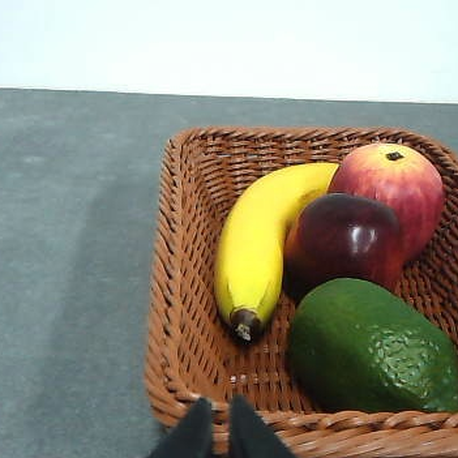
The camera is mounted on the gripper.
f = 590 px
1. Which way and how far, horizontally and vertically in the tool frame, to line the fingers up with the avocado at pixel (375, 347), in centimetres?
right by 6.1 cm, down by 4.1 cm
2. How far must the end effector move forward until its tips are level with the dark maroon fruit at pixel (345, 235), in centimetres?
~18.2 cm
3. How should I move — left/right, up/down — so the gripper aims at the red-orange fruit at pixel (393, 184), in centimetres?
right by 9.6 cm, up by 0.0 cm
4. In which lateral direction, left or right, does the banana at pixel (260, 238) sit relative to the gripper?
right
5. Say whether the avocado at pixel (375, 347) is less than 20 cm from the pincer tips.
yes
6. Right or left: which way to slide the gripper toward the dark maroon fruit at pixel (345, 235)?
right
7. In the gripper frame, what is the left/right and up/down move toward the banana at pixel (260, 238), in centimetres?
right by 2.0 cm, down by 2.3 cm
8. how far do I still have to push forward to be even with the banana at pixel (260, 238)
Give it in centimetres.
~19.9 cm
